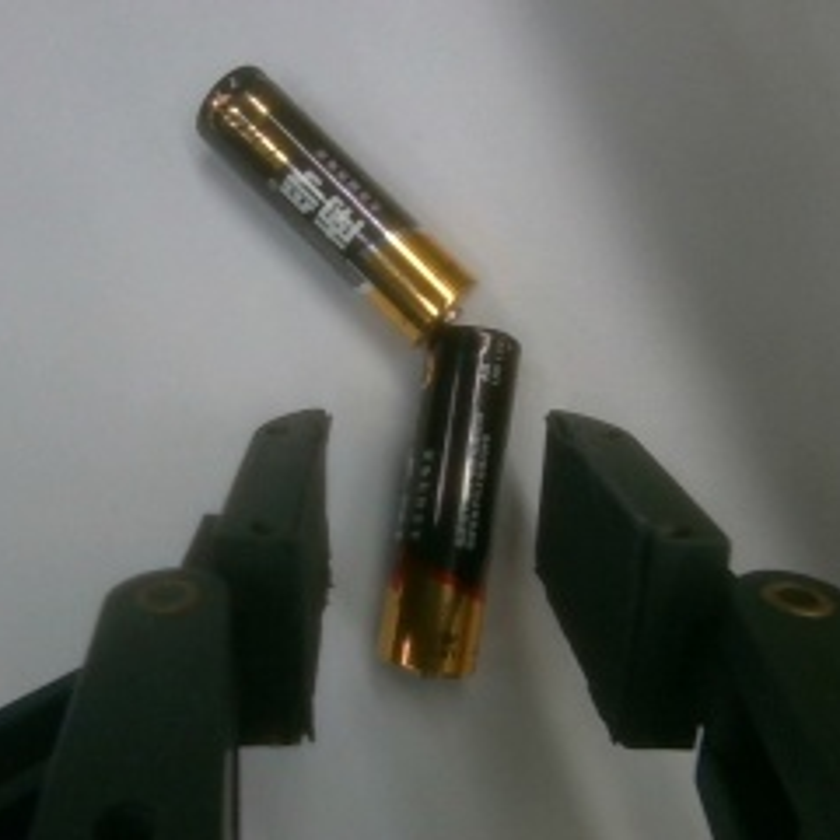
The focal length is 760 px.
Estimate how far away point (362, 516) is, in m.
0.12
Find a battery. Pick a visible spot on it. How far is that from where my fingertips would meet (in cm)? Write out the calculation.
Where the fingertips would meet: pixel (425, 478), depth ≈ 11.2 cm
Battery: pixel (446, 509), depth ≈ 10.4 cm
Forward = object depth - fingertip depth = 10.4 - 11.2 = -0.8 cm
Right of the fingertips ≈ 0.2 cm
Down from the fingertips ≈ 0.4 cm
Straight-line distance = √(forward² + right² + down²) = √((-0.8)² + 0.2² + 0.4²) = 0.9 cm
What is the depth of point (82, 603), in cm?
11.3
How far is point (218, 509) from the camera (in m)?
0.12
